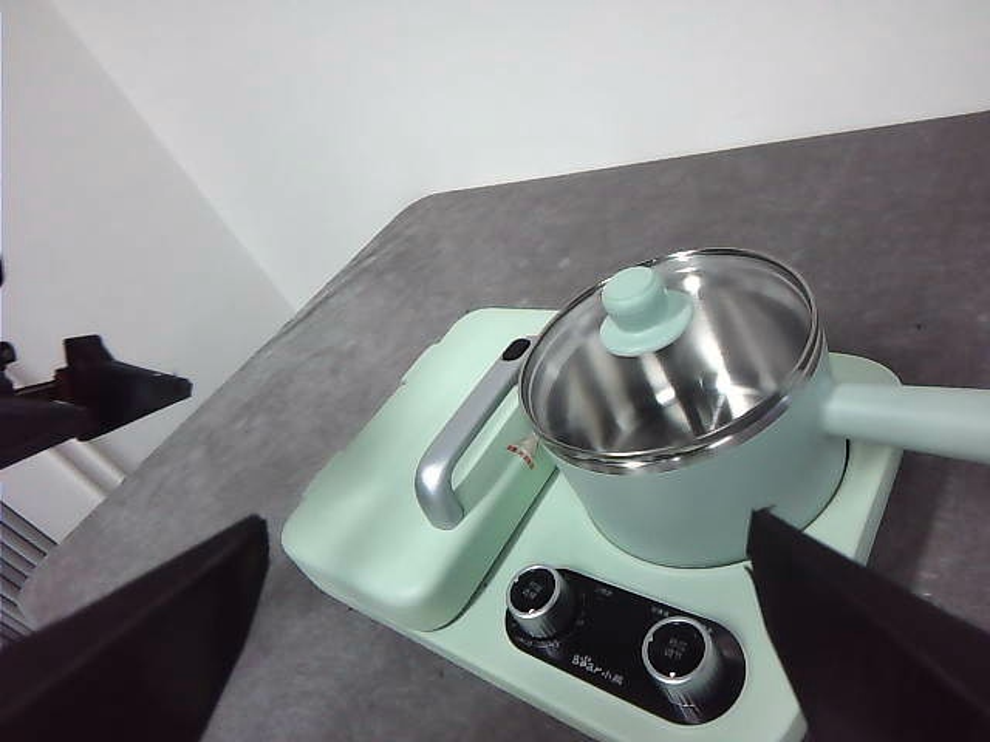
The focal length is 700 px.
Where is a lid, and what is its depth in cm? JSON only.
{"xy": [709, 331], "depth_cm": 34.5}
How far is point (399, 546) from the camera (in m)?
0.426
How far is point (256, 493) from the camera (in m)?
0.710
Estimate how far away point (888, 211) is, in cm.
58.7
